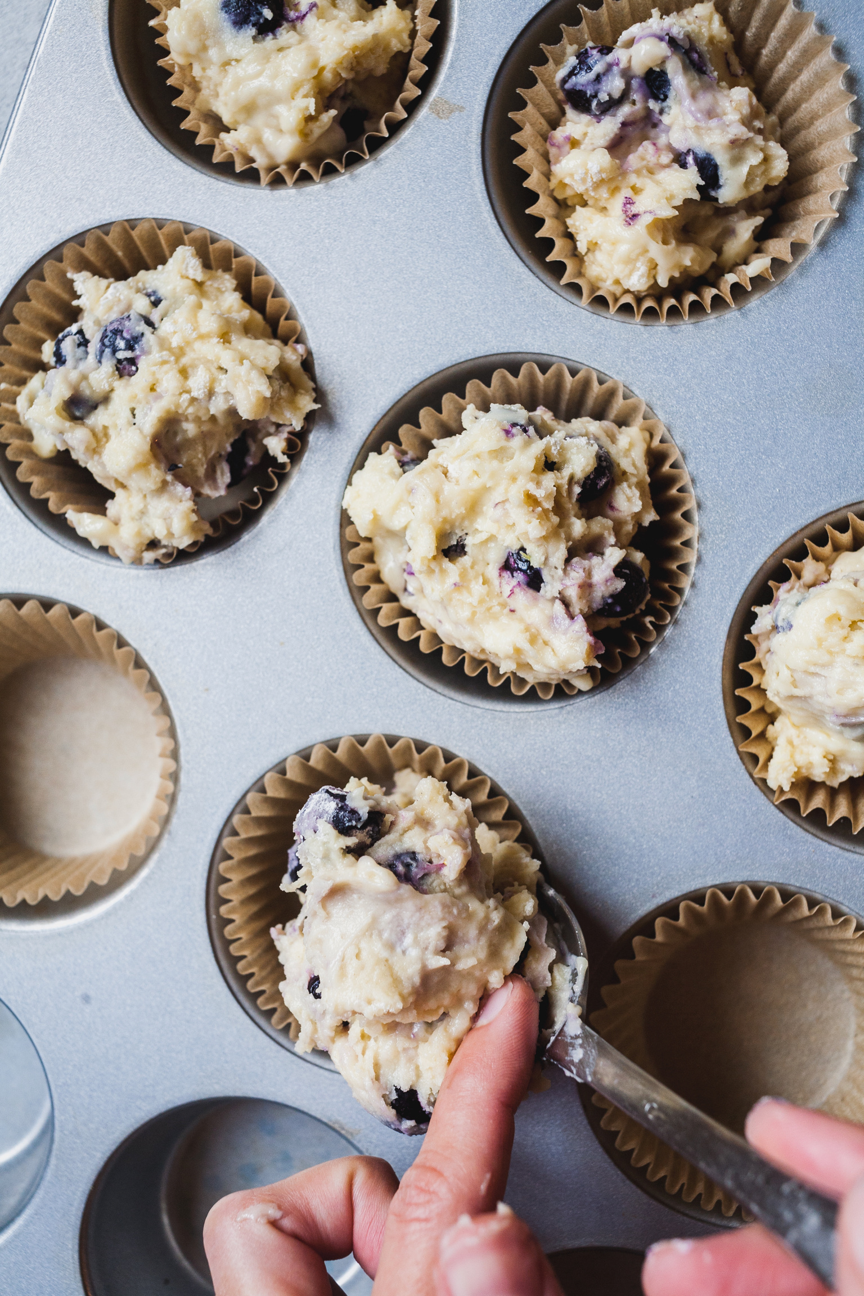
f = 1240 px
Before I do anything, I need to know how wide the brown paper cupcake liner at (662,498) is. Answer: About 72mm
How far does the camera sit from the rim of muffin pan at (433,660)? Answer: About 271mm
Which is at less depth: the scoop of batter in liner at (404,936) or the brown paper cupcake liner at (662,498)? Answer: The scoop of batter in liner
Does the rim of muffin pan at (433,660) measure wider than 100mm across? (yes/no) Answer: No
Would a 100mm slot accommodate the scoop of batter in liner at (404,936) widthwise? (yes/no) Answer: Yes
